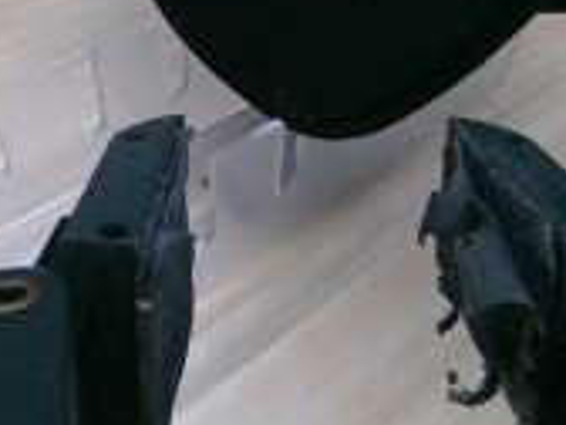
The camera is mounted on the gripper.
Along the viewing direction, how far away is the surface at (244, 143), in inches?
About 8.5 inches from the camera.
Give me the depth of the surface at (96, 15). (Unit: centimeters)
Its depth is about 36.7 centimeters.
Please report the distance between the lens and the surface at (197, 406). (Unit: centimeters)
Depth: 23.8 centimeters.
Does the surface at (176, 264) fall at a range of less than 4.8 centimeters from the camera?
No
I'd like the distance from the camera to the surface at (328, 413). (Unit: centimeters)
Estimated at 24.2 centimeters.
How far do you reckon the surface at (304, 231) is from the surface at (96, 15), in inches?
~6.7 inches
